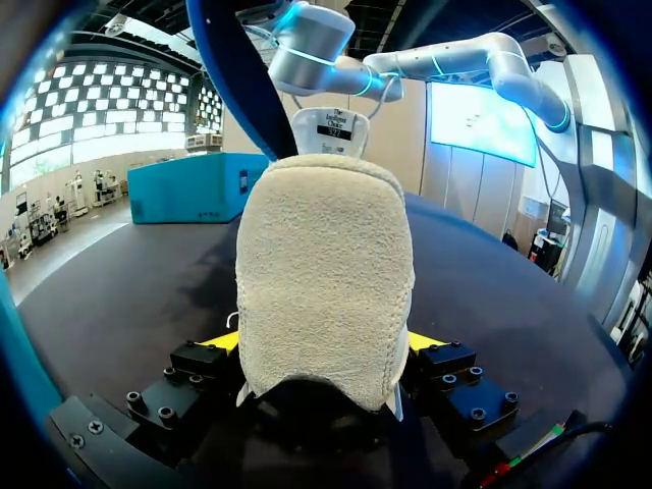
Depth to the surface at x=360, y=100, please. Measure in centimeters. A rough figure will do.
184
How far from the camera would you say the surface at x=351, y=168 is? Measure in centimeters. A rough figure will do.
7
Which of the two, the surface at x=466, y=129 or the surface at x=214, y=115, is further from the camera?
surface at x=214, y=115
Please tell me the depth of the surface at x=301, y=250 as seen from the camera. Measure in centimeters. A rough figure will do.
7
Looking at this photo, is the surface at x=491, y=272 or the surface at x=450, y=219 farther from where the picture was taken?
surface at x=450, y=219
